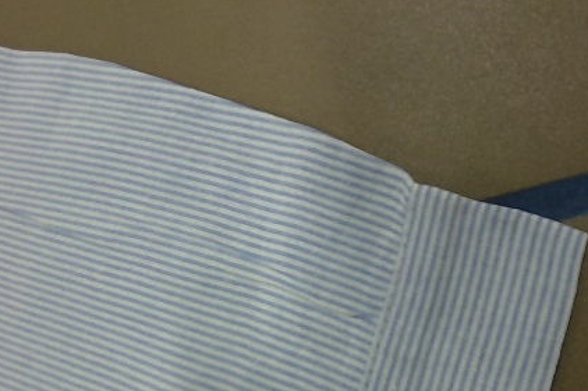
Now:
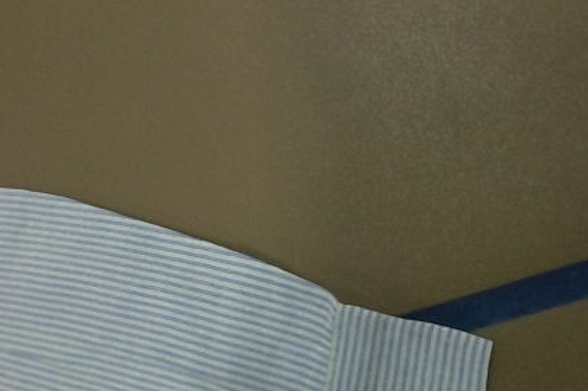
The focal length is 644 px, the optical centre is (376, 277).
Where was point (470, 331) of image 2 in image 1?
[562, 221]
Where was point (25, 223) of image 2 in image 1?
[68, 90]
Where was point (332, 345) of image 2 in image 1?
[403, 230]
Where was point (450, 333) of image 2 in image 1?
[540, 222]
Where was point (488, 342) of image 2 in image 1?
[583, 235]
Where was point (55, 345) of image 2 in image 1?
[94, 222]
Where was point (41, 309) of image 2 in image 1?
[81, 183]
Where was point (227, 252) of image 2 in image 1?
[290, 125]
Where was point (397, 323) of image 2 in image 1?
[480, 208]
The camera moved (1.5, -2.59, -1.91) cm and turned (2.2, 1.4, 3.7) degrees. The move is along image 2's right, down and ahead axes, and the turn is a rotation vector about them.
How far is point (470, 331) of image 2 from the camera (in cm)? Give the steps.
In image 1: (562, 221)
Lens distortion: small
With the camera's turn undone = (562, 221) rotated by (-2.2, -1.4, -3.7) degrees = (541, 235)
Disparity in y = 235 − 331 = -96 px
Pixels from centre = 235 − 277 = -42 px
Depth = (focal length × move down − pixels from centre × move ahead) ÷ disparity = (644 × (-2.59) − (-42) × (-1.91)) ÷ (-96) = (-1667.96 − 80.22) ÷ (-96) = -1748.18 ÷ (-96) = 18.2 cm
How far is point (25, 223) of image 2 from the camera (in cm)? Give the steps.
In image 1: (68, 90)
Lens distortion: small
With the camera's turn undone = (68, 90) rotated by (-2.2, -1.4, -3.7) degrees = (41, 135)
Disparity in y = 135 − 223 = -88 px
Pixels from centre = 135 − 277 = -142 px
Depth = (focal length × move down − pixels from centre × move ahead) ÷ disparity = (644 × (-2.59) − (-142) × (-1.91)) ÷ (-88) = (-1667.96 − 271.22) ÷ (-88) = -1939.18 ÷ (-88) = 22.0 cm
